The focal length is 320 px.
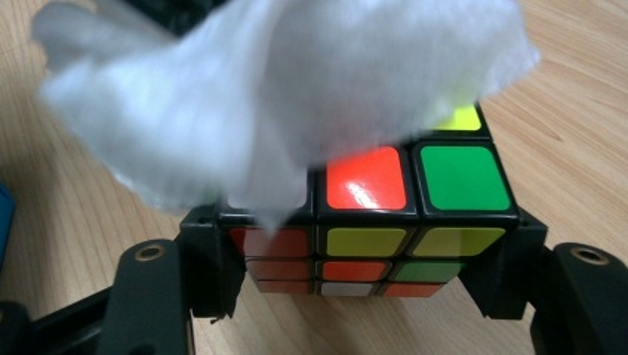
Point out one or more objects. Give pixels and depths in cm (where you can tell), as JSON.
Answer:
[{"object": "colour-sticker puzzle cube", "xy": [451, 178], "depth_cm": 5.7}, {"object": "white wipe", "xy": [283, 89]}]

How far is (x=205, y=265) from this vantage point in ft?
0.207

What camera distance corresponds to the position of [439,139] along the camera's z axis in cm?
6.4

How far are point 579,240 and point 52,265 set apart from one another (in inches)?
8.91

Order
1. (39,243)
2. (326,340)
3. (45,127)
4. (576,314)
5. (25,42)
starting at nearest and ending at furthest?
(576,314)
(326,340)
(39,243)
(45,127)
(25,42)

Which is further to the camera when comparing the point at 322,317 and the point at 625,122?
the point at 625,122

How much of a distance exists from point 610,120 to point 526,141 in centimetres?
5.7

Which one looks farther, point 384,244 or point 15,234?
point 15,234

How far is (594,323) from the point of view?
0.043 metres

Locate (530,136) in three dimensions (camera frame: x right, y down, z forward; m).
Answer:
(0.120, -0.022, 0.177)

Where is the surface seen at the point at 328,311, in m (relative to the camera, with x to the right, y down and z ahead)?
(0.006, 0.051, 0.123)

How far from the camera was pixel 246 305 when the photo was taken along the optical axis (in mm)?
124

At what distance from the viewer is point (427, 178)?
0.057 metres

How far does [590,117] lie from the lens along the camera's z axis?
185mm

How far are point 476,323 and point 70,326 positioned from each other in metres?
0.126

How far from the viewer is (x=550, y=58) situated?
0.218 metres

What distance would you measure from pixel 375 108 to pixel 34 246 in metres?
0.157

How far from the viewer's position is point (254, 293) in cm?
12.7
